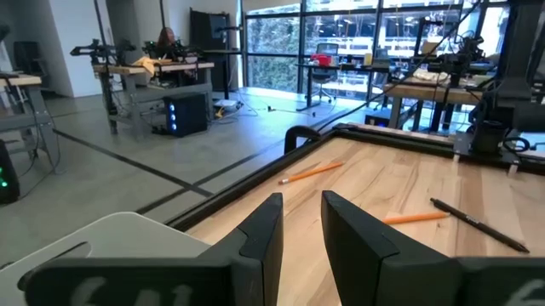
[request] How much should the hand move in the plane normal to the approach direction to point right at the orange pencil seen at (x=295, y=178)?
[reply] 2.9cm right, 17.3cm down
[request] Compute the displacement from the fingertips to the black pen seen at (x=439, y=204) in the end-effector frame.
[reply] 26.0cm right, 17.4cm down, 30.2cm forward
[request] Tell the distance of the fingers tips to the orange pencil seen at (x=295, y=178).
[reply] ~44.0cm
